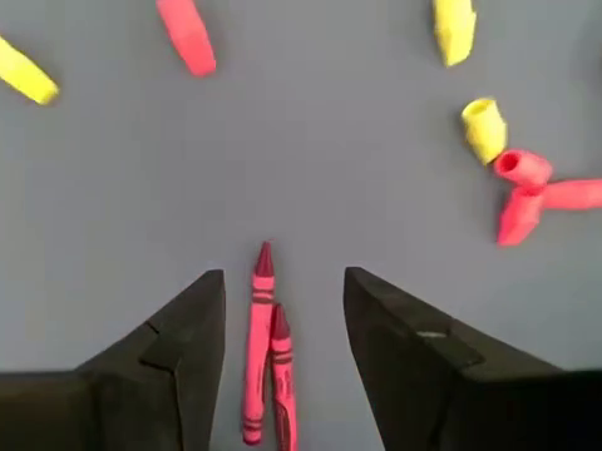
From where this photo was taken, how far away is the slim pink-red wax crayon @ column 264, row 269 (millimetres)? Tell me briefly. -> Estimated at 159 millimeters.
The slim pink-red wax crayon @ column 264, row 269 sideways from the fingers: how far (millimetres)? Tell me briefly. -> 3 millimeters left to line up with the slim pink-red wax crayon @ column 264, row 269.
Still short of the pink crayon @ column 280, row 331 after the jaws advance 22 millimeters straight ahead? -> Yes.
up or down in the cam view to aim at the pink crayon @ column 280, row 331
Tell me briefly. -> Shift down.
